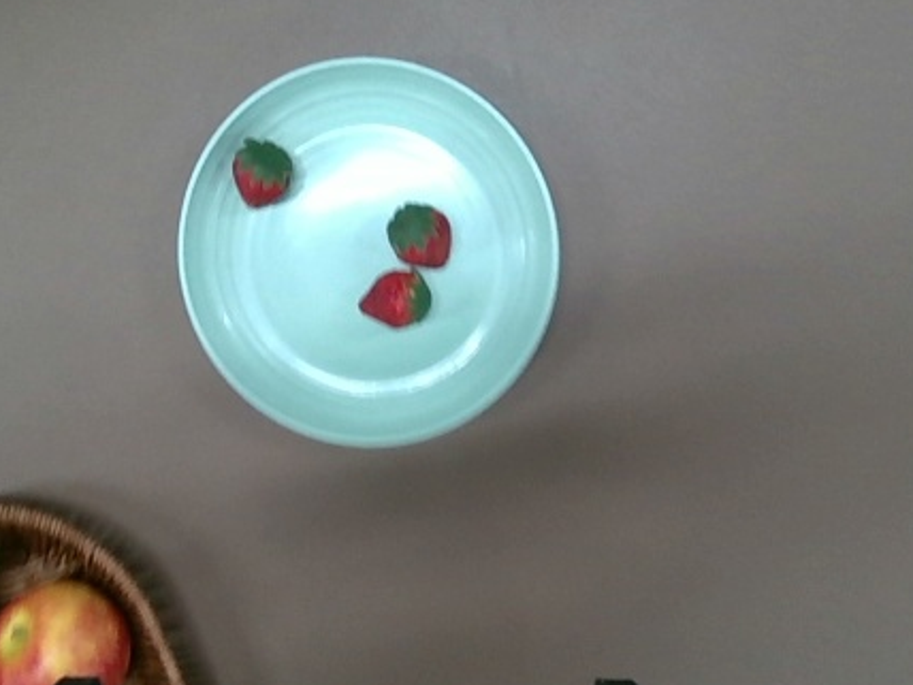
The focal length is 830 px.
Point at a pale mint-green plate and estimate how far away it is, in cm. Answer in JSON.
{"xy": [380, 135], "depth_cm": 43.3}
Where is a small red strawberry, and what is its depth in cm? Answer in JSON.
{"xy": [261, 167], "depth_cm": 41.6}
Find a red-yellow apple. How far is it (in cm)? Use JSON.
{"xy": [62, 630], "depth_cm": 44.5}
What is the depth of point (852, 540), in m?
0.46
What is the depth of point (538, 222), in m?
0.42
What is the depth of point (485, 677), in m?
0.50
